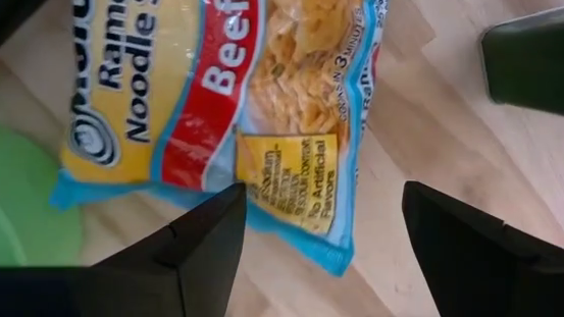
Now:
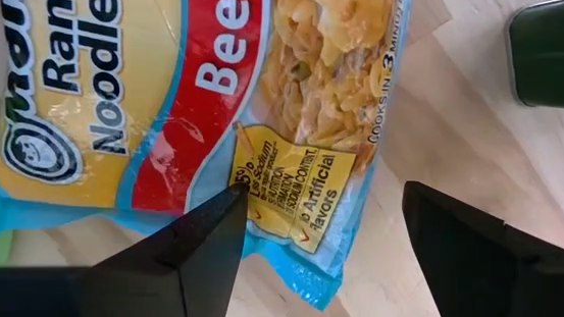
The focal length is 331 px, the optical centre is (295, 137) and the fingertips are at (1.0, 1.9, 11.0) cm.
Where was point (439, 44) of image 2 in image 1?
[426, 58]
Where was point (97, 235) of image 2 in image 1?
[136, 211]
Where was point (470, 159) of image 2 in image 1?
[456, 149]
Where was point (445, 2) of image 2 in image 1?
[430, 24]
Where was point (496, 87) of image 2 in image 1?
[473, 90]
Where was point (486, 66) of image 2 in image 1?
[465, 73]
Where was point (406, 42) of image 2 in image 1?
[396, 57]
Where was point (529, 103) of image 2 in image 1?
[500, 101]
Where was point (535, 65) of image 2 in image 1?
[505, 71]
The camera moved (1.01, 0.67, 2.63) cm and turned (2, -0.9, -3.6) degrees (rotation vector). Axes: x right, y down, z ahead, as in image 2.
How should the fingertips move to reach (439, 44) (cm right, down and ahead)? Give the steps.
In image 1: (426, 58)
Lens distortion: small
With the camera's turn undone = (426, 58) rotated by (-2, 0.9, 3.6) degrees = (435, 78)
Shift in y = 78 − 44 = 34 px
Pixels from centre = 78 − 137 = -59 px
Depth = (focal length × move down − pixels from centre × move ahead) ÷ shift = (331 × 0.67 − (-59) × 2.63) ÷ 34 = (221.77 − (-155.17)) ÷ 34 = 376.94 ÷ 34 = 11.1 cm
Right of the camera = (x − centre x) × depth ÷ focal length = (439 − 295) × 11.1 ÷ 331 = 4.8 cm
Down from the camera = (y − centre y) × depth ÷ focal length = (44 − 137) × 11.1 ÷ 331 = -3.1 cm
Offset = (right, down, depth) − fingertips = (4.8, -3.1, 11.1) − (1.0, 1.9, 11.0) = (3.8, -5.0, 0.1) cm
Between the fingers? no
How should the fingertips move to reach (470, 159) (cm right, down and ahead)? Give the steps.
In image 1: (456, 149)
Lens distortion: small
With the camera's turn undone = (456, 149) rotated by (-2, 0.9, 3.6) degrees = (461, 171)
Shift in y = 171 − 159 = 12 px
Pixels from centre = 171 − 137 = 34 px
Depth = (focal length × move down − pixels from centre × move ahead) ÷ shift = (331 × 0.67 − 34 × 2.63) ÷ 12 = (221.77 − 89.42) ÷ 12 = 132.35 ÷ 12 = 11.0 cm
Right of the camera = (x − centre x) × depth ÷ focal length = (470 − 295) × 11.0 ÷ 331 = 5.8 cm
Down from the camera = (y − centre y) × depth ÷ focal length = (159 − 137) × 11.0 ÷ 331 = 0.7 cm
Offset = (right, down, depth) − fingertips = (5.8, 0.7, 11.0) − (1.0, 1.9, 11.0) = (4.8, -1.2, 0.0) cm
Between the fingers? maybe
